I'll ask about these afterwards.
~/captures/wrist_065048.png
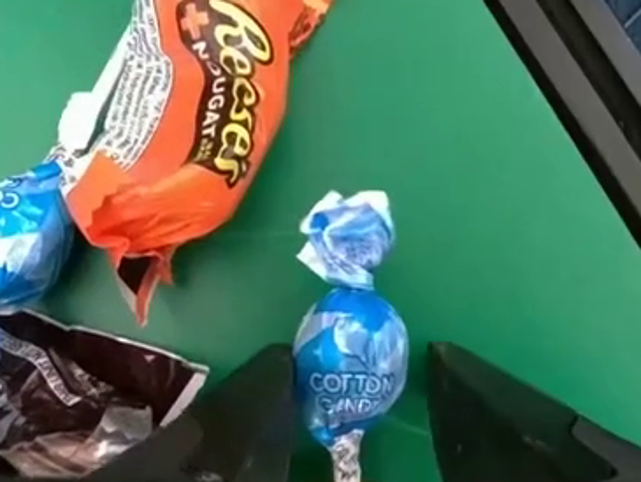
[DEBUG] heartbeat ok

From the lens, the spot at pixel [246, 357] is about 0.105 m away.
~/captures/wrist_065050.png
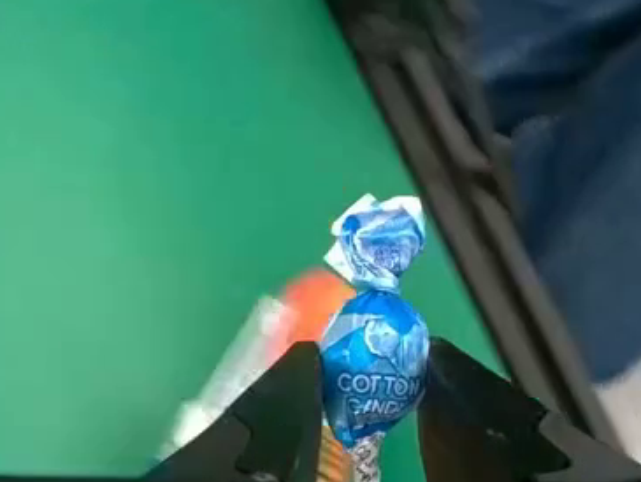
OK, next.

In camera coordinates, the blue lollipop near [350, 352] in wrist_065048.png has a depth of 0.088 m.
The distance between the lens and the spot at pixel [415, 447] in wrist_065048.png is 0.104 m.
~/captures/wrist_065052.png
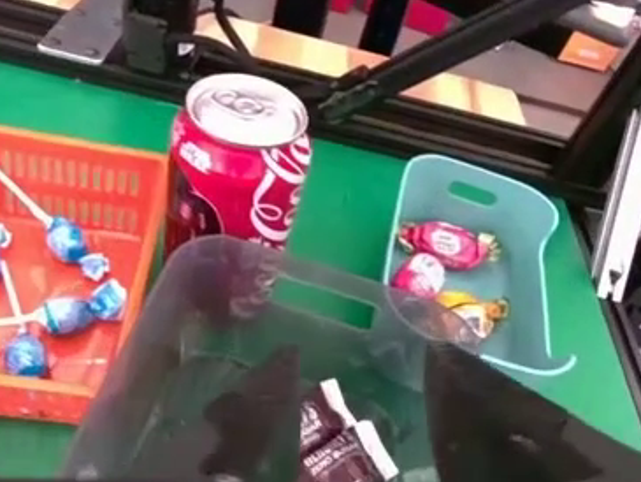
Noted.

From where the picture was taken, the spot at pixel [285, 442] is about 0.077 m away.
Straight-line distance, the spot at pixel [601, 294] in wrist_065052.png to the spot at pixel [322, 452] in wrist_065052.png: 0.265 m.
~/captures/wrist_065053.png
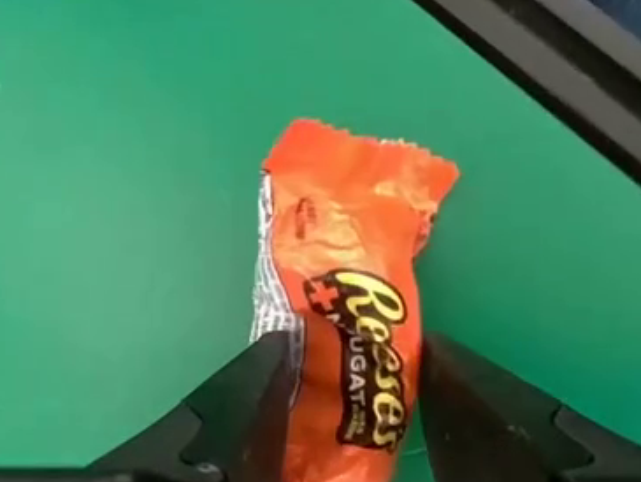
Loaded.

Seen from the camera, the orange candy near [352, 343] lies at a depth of 0.094 m.
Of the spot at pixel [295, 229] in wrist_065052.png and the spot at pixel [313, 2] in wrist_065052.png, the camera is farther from the spot at pixel [313, 2] in wrist_065052.png.
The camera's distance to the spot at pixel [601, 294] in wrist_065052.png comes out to 0.420 m.
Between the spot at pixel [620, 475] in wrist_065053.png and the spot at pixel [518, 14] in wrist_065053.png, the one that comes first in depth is the spot at pixel [620, 475] in wrist_065053.png.
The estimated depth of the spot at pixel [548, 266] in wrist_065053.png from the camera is 0.112 m.
